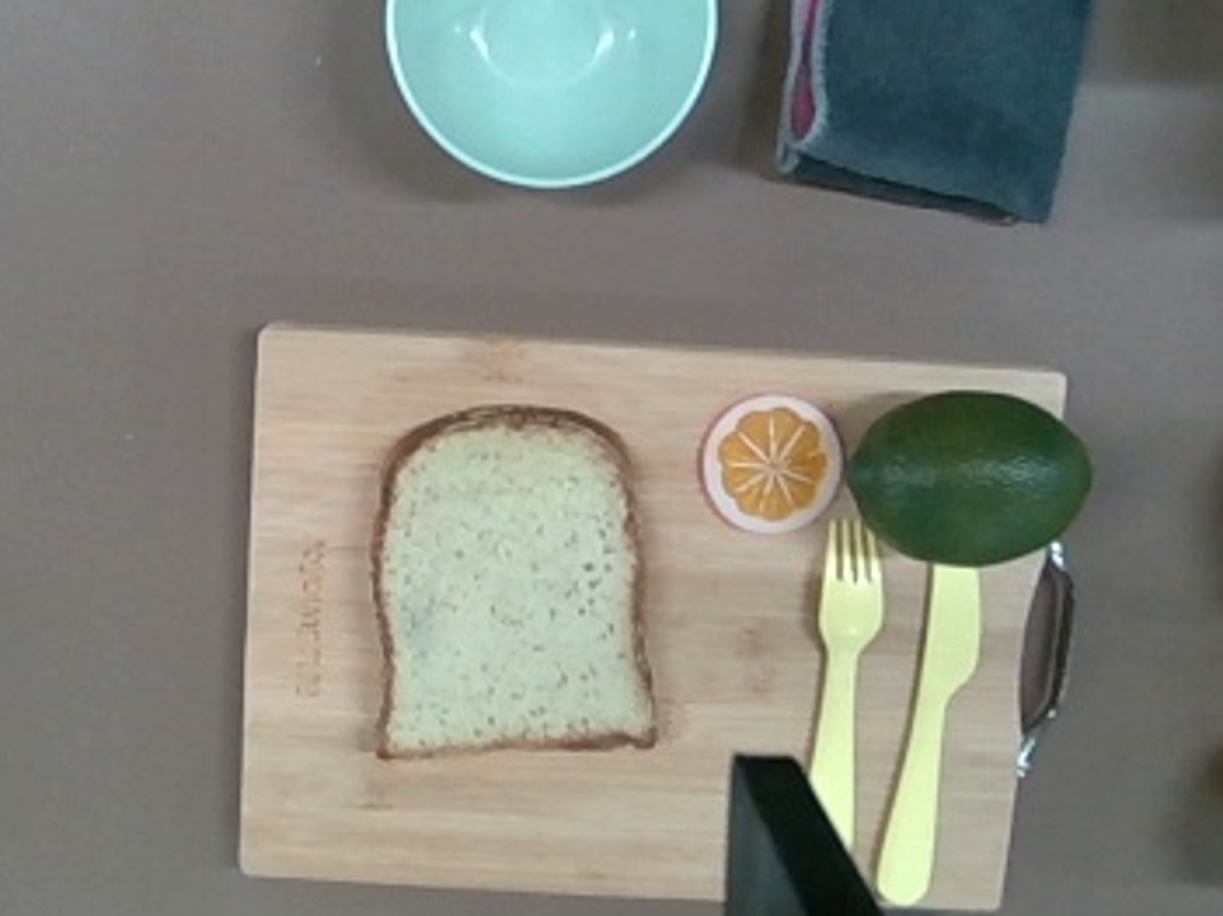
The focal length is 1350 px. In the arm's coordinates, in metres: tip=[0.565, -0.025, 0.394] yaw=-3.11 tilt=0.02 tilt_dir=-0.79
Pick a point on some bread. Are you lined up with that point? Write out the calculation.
Bread: at (506, 545)
Where the gripper would land: (409, 348)
Offset right in the image ~ 0.039 m
Offset up in the image ~ -0.082 m
Image right, in the arm's axes = (cos(yaw), sin(yaw)) = (cos(-3.11), sin(-3.11)) = (-1.000, -0.032)
Image up, in the arm's axes = (-sin(yaw), cos(yaw)) = (0.032, -1.000)
Move = offset right * image right + offset up * image up = 0.039 * (-1.000, -0.032) + (-0.082) * (0.032, -1.000) = (-0.042, 0.081) m
Goal = tip + move = (0.565, -0.025) + (-0.042, 0.081) = (0.523, 0.056) m
Distance to move = sqrt((-0.042)**2 + 0.081**2) = 0.091 m
Lined up (within 0.02 m)? 0.091 >= 0.02, so no
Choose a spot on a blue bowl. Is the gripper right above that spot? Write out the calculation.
Blue bowl: at (552, 12)
Where the gripper would land: (409, 348)
Offset right in the image ~ 0.057 m
Offset up in the image ~ 0.132 m
Image right, in the arm's axes = (cos(yaw), sin(yaw)) = (cos(-3.11), sin(-3.11)) = (-1.000, -0.032)
Image up, in the arm's axes = (-sin(yaw), cos(yaw)) = (0.032, -1.000)
Move = offset right * image right + offset up * image up = 0.057 * (-1.000, -0.032) + 0.132 * (0.032, -1.000) = (-0.053, -0.134) m
Goal = tip + move = (0.565, -0.025) + (-0.053, -0.134) = (0.512, -0.159) m
Distance to move = sqrt((-0.053)**2 + (-0.134)**2) = 0.144 m
Lined up (within 0.02 m)? 0.144 >= 0.02, so no
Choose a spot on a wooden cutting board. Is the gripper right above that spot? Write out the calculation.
Wooden cutting board: at (590, 823)
Where the gripper would land: (409, 348)
Offset right in the image ~ 0.076 m
Offset up in the image ~ -0.206 m
Image right, in the arm's axes = (cos(yaw), sin(yaw)) = (cos(-3.11), sin(-3.11)) = (-1.000, -0.032)
Image up, in the arm's axes = (-sin(yaw), cos(yaw)) = (0.032, -1.000)
Move = offset right * image right + offset up * image up = 0.076 * (-1.000, -0.032) + (-0.206) * (0.032, -1.000) = (-0.083, 0.204) m
Goal = tip + move = (0.565, -0.025) + (-0.083, 0.204) = (0.482, 0.179) m
Distance to move = sqrt((-0.083)**2 + 0.204**2) = 0.220 m
Lined up (within 0.02 m)? 0.220 >= 0.02, so no
